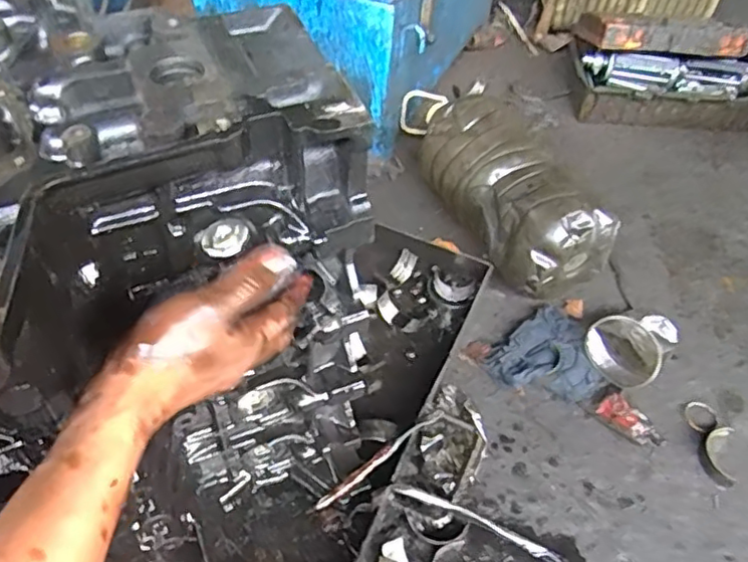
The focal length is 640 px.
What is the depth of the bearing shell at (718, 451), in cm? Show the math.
Endpoints: (727, 426), (729, 483)
Physical span ≈ 6.9 cm
Span in the image = √((729 - 727)² + (483 - 426)²) = 57 px
Depth = focal length × physical span / span in the image = 640 × 6.9 / 57 = 77.5 cm
